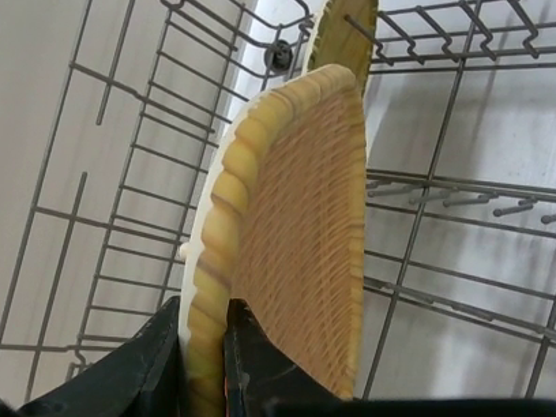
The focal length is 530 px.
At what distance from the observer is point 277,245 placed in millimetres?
194

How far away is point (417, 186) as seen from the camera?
17.42 inches

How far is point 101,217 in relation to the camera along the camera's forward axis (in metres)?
0.57

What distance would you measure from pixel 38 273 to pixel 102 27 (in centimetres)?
26.3

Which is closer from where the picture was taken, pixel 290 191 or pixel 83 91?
pixel 290 191

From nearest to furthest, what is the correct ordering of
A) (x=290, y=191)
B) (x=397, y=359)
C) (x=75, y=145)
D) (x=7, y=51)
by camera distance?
(x=290, y=191) → (x=397, y=359) → (x=7, y=51) → (x=75, y=145)

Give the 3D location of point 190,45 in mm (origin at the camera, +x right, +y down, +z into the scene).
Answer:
(-95, -174, 582)

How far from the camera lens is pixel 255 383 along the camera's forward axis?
0.08m

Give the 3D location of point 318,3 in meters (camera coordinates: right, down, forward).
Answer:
(0.042, -0.222, 0.602)

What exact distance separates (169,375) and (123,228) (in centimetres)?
41.3

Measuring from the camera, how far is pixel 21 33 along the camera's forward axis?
497mm

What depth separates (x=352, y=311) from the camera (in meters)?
0.29

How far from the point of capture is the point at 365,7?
1.361 feet

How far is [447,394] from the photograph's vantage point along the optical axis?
397 mm

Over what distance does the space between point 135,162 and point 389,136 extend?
0.26m

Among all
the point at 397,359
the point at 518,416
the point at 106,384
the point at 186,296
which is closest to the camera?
the point at 518,416

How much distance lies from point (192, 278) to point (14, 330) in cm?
48.8

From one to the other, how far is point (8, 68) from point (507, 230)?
0.45m

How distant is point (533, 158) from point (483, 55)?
0.299 ft

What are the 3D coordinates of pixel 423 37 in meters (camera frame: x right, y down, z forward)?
(0.122, -0.144, 0.473)

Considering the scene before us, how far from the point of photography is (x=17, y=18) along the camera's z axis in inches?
19.42

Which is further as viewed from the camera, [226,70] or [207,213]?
[226,70]
